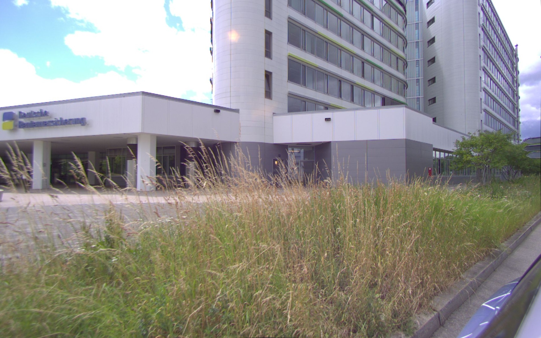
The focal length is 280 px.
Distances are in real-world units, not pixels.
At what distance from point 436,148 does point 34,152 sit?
35.3 metres

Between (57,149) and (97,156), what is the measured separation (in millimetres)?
3641

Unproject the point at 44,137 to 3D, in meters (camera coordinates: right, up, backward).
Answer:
(-15.48, 1.90, -19.52)

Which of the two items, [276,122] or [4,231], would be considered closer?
[4,231]

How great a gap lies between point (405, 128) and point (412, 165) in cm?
275

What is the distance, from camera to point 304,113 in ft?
73.6

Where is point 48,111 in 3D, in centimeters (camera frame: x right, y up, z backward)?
(-1501, 359, -1920)

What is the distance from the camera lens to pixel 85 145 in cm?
2512

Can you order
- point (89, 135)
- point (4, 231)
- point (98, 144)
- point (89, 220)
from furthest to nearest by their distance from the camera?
point (98, 144) → point (89, 135) → point (89, 220) → point (4, 231)

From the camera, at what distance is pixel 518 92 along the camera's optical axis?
68.3 metres

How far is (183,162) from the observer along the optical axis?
81.9 ft

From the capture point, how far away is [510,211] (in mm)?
6263

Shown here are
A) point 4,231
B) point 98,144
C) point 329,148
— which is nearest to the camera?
point 4,231

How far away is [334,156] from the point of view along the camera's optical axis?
70.9 ft

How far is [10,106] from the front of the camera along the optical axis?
2072 centimetres

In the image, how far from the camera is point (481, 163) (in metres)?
15.5

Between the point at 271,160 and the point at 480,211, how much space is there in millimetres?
18303

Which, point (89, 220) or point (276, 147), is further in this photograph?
point (276, 147)

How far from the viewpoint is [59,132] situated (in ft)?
62.6

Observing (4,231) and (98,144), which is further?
(98,144)

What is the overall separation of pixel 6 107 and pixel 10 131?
179 centimetres

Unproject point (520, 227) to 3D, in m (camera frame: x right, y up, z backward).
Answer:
(5.95, -1.39, -6.56)

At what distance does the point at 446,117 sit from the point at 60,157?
56.5 meters
